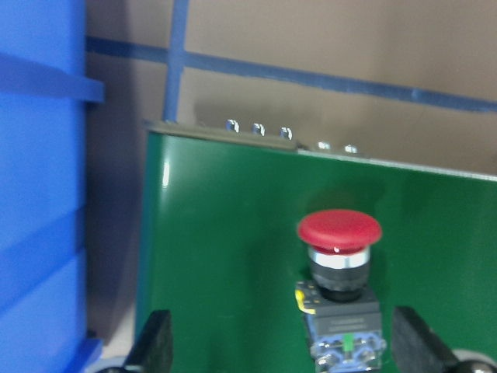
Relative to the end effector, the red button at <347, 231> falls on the right.
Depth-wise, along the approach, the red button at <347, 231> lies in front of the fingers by 1 in.
